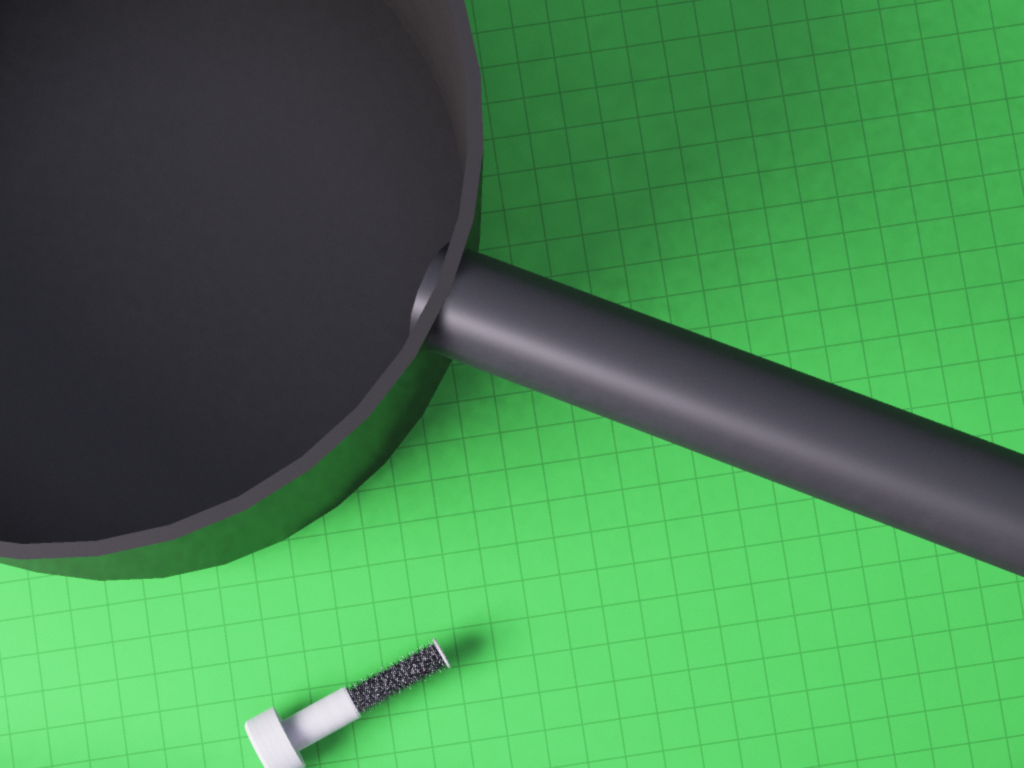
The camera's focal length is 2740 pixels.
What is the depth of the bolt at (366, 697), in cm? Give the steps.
Actual size ≈ 4.6 cm
Opposite edges: (257, 752), (446, 658)
Apparent size = √((446 - 257)² + (752 - 658)²) = 211 px
Distance from the camera = focal length × actual size / apparent size = 2740 × 4.6 / 211 = 59.7 cm
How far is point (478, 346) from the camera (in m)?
0.534
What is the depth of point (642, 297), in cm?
63.0
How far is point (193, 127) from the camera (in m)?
0.632
